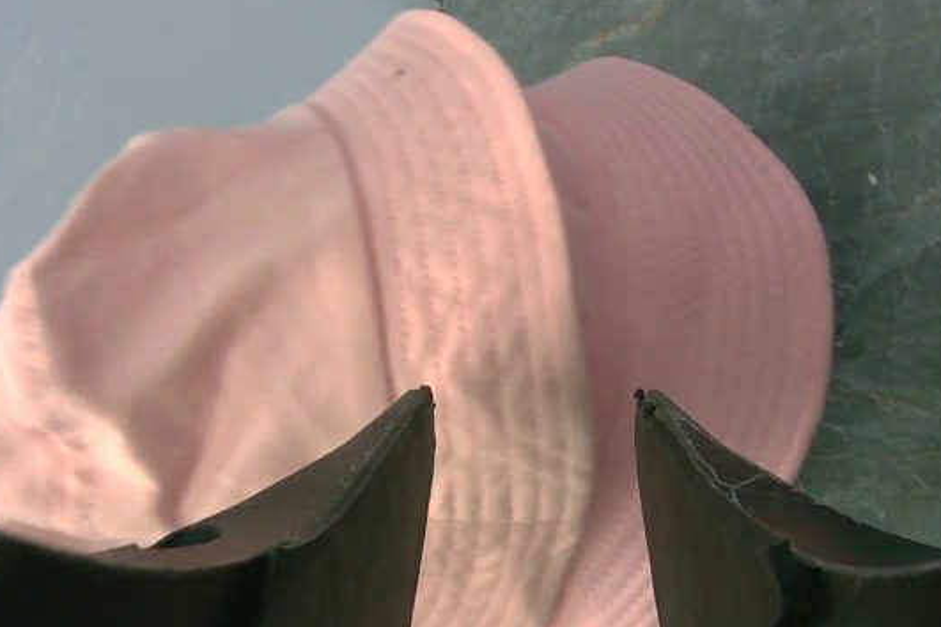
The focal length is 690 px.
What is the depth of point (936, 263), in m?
0.279
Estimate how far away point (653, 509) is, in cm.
12.7
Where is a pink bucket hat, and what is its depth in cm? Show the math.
Pixel: (284, 287)
Edges: (68, 216), (803, 456)
Apparent span = sqrt((803 - 68)**2 + (456 - 216)**2) = 773 px
Physical span ~ 20.2 cm
Depth = focal length * physical span / apparent span = 690 * 20.2 / 773 = 18.0 cm
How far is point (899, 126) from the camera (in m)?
0.299
